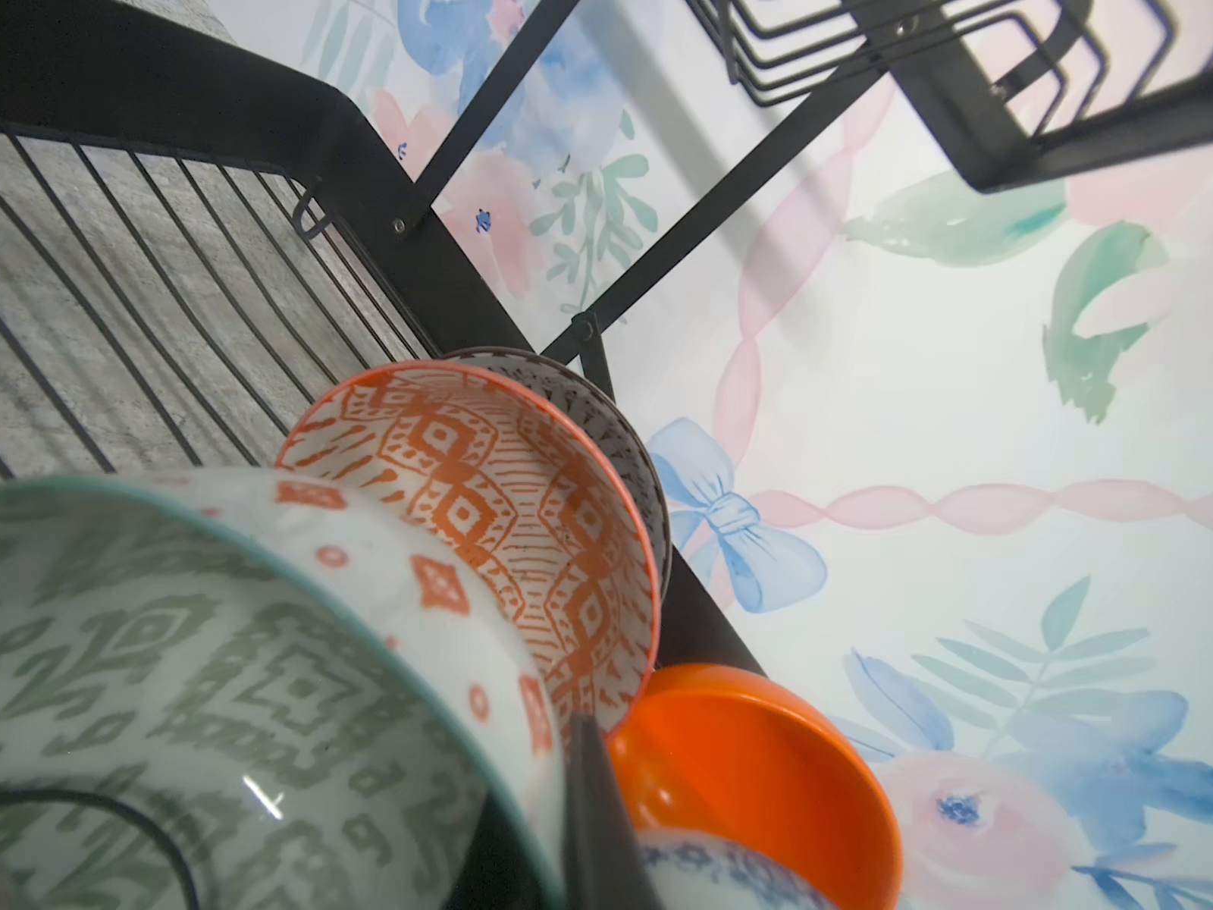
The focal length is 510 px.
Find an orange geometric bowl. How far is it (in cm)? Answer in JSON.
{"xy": [493, 503], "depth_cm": 17.8}
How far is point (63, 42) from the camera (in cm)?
15.7
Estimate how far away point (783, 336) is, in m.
0.297
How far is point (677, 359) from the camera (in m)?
0.322
